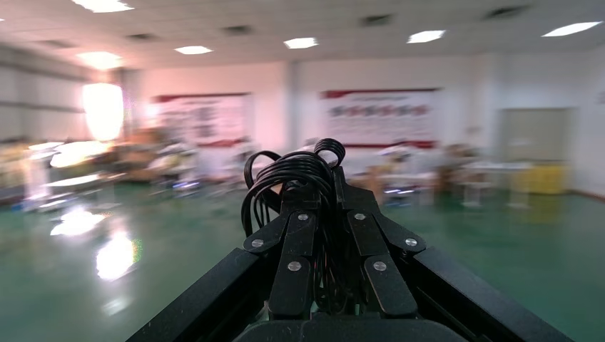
- Estimate how far from the lens the spot at (x=267, y=85) is. [m] A rough figure will do.
= 6.2
- The spot at (x=309, y=109) and the spot at (x=284, y=116): distance? [m] A rough figure will do.
= 0.5
- How far is the spot at (x=245, y=70) from where the picture was taken? [m] A rough figure will do.
= 6.2
- The spot at (x=272, y=139) — depth? [m] A rough figure will do.
= 6.2
- What's the depth of the spot at (x=361, y=75) in this frame? [m] A rough figure will do.
= 5.9
- Estimate the distance from the camera to the spot at (x=309, y=109). [m] A rough figure will do.
= 6.1
